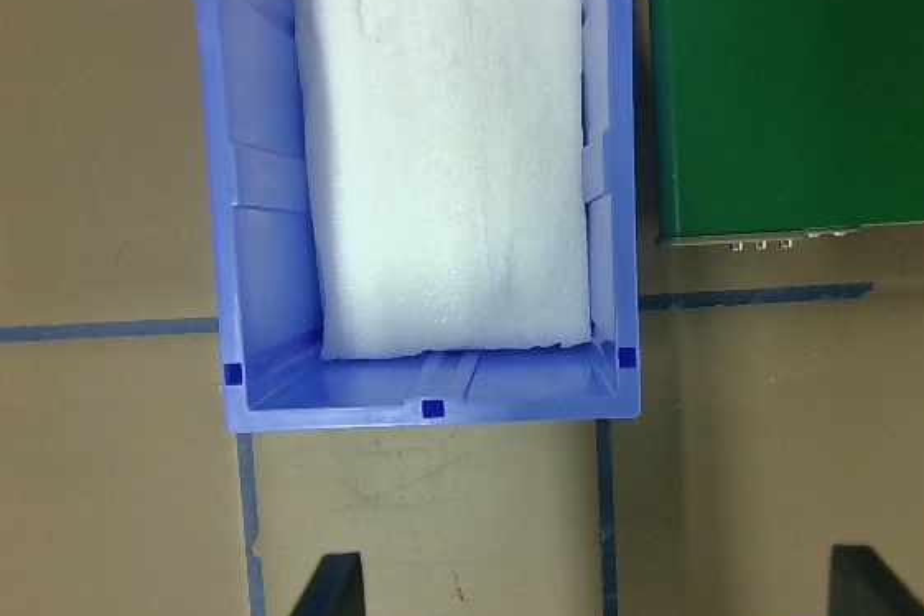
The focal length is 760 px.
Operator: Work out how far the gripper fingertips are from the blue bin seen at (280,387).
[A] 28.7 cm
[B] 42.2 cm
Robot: [A]
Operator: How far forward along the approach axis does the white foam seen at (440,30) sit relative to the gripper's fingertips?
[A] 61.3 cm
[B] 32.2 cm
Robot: [B]
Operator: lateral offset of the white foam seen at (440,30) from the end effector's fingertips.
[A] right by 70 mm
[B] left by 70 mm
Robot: [B]
